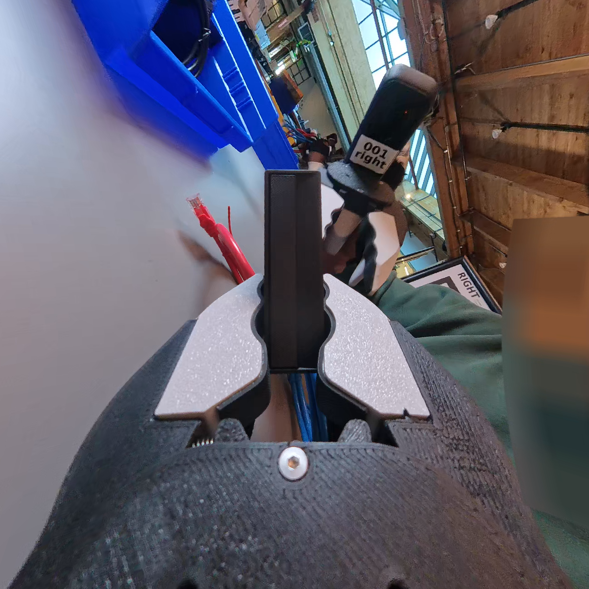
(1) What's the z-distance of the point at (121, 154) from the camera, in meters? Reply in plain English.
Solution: About 0.186 metres from the camera.
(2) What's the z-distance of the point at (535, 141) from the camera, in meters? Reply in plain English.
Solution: About 3.177 metres from the camera.
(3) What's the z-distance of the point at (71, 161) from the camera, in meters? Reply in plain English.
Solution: About 0.146 metres from the camera.
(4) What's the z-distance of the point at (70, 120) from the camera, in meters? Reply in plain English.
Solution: About 0.157 metres from the camera.
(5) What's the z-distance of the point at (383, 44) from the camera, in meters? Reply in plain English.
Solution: About 4.814 metres from the camera.
